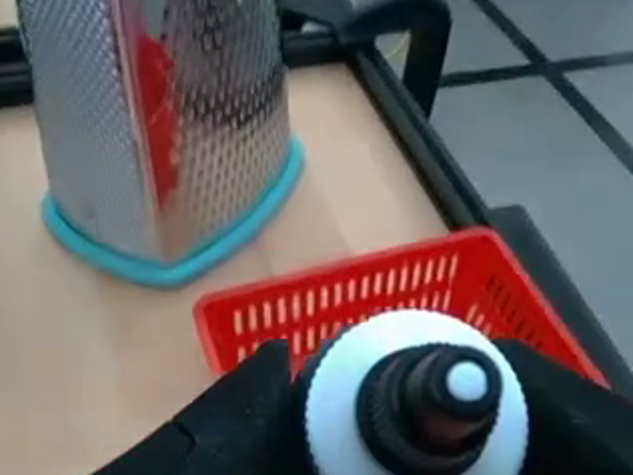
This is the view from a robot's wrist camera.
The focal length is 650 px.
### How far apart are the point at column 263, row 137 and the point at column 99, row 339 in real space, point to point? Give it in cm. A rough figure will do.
Around 14 cm.

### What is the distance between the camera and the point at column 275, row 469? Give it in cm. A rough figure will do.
Around 8 cm.

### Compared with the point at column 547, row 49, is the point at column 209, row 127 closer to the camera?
Yes.

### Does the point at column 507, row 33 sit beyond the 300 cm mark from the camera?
No.

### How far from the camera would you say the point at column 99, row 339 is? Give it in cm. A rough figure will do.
Around 33 cm.

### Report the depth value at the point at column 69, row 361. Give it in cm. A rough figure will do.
Around 32 cm.

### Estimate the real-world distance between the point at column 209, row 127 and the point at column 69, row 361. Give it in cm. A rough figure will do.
Around 13 cm.

